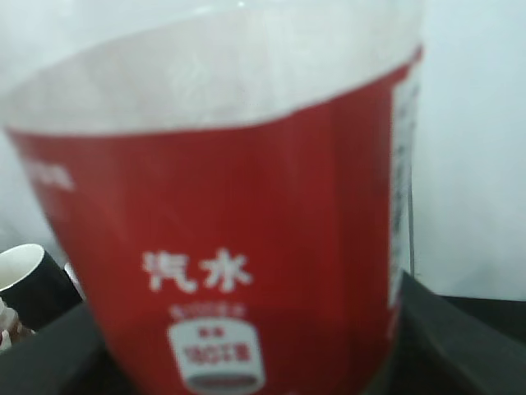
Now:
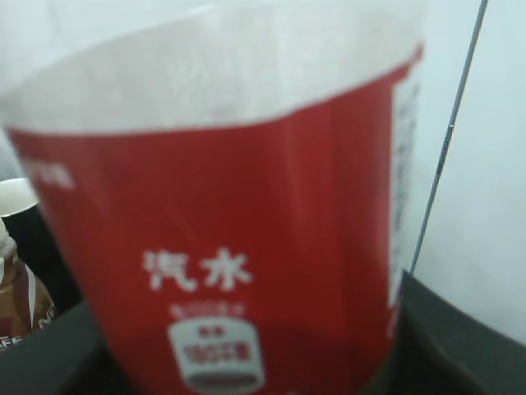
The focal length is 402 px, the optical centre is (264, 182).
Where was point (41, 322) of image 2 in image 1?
hidden
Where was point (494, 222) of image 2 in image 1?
[475, 175]
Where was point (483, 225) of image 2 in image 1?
[465, 179]
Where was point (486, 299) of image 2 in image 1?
[489, 251]
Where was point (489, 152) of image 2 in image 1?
[450, 109]
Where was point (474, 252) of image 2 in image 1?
[464, 208]
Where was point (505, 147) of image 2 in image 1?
[464, 100]
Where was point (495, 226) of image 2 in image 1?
[476, 178]
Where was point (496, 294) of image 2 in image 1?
[498, 243]
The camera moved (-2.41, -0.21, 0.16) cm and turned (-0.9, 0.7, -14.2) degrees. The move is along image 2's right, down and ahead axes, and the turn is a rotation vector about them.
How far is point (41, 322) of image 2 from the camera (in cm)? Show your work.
In image 1: hidden, so can't triangulate
Estimated depth ≈ 34.6 cm
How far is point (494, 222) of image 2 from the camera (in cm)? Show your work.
In image 1: (475, 175)
Lens distortion: small
With the camera's turn undone = (475, 175) rotated by (0.9, -0.7, 14.2) degrees = (465, 220)
Shift in x = 465 - 494 = -29 px
Pixels from centre = 465 - 264 = 201 px
Depth = (focal length * move right - pixels from centre * move ahead) / shift = (402 * (-2.41) - 201 * 0.16) / (-29) = (-968.82 - 32.16) / (-29) = -1000.98 / (-29) = 34.5 cm
